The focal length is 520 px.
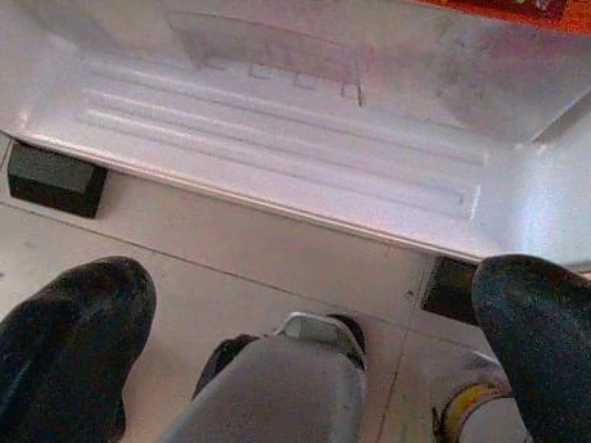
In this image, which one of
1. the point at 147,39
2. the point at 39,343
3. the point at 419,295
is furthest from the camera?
the point at 419,295

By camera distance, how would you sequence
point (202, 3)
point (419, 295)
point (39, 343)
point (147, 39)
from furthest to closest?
point (419, 295)
point (147, 39)
point (202, 3)
point (39, 343)

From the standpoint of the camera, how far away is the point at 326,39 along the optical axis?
0.378m

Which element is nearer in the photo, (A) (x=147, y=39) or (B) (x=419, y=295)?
(A) (x=147, y=39)

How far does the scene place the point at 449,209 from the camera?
47.9 centimetres

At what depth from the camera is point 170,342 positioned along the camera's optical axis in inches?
24.91

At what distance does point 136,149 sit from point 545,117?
0.383m

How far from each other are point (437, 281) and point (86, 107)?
41.4 centimetres

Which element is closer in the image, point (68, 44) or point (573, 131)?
point (573, 131)

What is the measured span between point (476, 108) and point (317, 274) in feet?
0.878

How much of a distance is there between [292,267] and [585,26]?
0.434m

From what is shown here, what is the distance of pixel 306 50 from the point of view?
41.0 centimetres

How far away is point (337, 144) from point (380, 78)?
92mm

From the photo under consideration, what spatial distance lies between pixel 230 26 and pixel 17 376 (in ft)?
1.238

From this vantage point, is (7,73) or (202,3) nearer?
(202,3)

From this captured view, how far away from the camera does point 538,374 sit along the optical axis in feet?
0.268

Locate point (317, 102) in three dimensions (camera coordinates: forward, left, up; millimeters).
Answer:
(498, -21, 114)

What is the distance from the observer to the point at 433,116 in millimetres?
463

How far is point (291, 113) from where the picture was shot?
504 mm

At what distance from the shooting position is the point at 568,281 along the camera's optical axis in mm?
78

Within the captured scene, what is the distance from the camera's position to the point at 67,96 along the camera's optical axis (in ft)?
1.840

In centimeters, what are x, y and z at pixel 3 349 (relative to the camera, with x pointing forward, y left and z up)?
(6.6, 3.7, -1.6)

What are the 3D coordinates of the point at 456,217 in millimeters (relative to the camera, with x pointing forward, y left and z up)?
(478, -147, 4)
